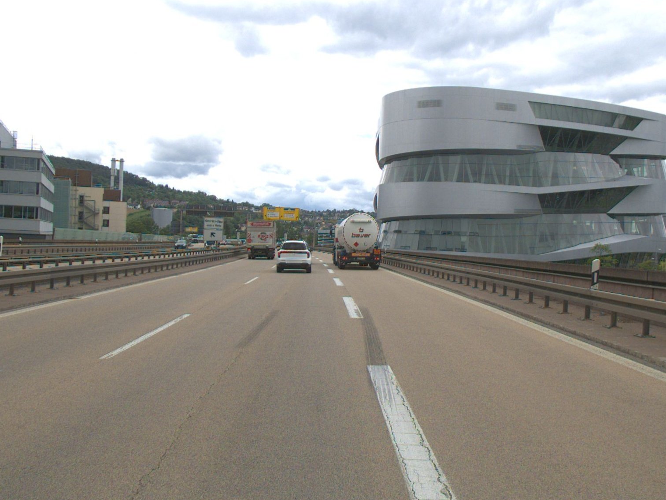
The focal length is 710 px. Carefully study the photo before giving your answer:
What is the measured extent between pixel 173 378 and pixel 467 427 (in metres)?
3.56

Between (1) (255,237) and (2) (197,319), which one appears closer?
(2) (197,319)

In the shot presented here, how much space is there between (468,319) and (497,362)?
5.56 meters

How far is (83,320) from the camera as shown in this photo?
1391 cm

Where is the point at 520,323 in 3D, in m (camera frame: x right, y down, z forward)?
(3.83, 1.42, 14.53)

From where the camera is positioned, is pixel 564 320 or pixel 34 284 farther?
pixel 34 284

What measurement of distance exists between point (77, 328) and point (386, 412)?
25.8 feet

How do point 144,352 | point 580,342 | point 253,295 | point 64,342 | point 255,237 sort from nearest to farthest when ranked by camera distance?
1. point 144,352
2. point 64,342
3. point 580,342
4. point 253,295
5. point 255,237

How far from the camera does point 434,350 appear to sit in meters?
10.7

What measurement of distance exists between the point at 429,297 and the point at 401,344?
10416mm

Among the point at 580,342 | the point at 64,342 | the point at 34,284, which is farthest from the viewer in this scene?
the point at 34,284

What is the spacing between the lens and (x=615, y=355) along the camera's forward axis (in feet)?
34.3

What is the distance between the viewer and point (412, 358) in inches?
390

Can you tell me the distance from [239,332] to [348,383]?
15.7 ft

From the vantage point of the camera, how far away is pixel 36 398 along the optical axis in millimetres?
7042

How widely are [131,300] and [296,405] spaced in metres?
12.6

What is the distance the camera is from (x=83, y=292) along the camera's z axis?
20.6 meters

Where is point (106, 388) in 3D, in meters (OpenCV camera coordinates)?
(-2.41, 1.40, 7.58)

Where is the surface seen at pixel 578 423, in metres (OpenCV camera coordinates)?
(2.19, 1.48, 6.36)

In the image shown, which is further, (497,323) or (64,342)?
(497,323)

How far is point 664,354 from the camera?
10015mm

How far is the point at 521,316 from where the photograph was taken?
52.6ft

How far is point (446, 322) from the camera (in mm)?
14573
